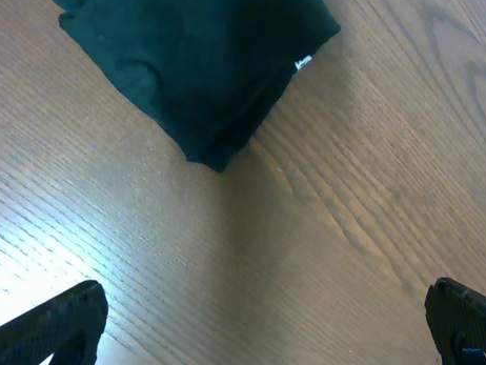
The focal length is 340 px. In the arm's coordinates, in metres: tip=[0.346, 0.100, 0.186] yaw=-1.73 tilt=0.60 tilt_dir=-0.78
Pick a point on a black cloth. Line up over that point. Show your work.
Black cloth: at (196, 48)
Spot straight below the gripper: (175, 221)
Error right in the picture ≈ 0.008 m
Error up in the picture ≈ 0.131 m
Picture right, in the arm's axes = (cos(yaw), sin(yaw)) = (cos(-1.73), sin(-1.73)) = (-0.159, -0.987)
Picture up, in the arm's axes = (-sin(yaw), cos(yaw)) = (0.987, -0.159)
Move = error right * picture right + error up * picture up = 0.008 * (-0.159, -0.987) + 0.131 * (0.987, -0.159) = (0.128, -0.029) m
New position = tip + move = (0.346, 0.100) + (0.128, -0.029) = (0.474, 0.071) m
Distance to move = sqrt(0.128^2 + (-0.029)^2) = 0.131 m
Lined up to begin with (within 0.02 m)? 0.131 >= 0.02, so no
